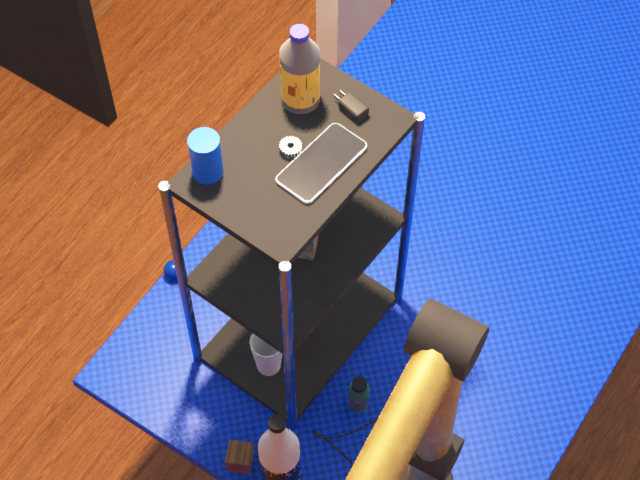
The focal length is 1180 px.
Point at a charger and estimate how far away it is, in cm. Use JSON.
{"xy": [352, 107], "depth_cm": 196.4}
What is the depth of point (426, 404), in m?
1.637
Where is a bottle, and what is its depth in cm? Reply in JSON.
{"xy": [279, 452], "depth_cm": 211.1}
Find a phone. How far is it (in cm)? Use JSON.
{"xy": [321, 163], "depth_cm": 192.1}
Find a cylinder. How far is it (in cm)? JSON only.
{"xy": [205, 155], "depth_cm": 184.2}
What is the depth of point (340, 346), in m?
2.446
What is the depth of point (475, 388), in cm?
241.5
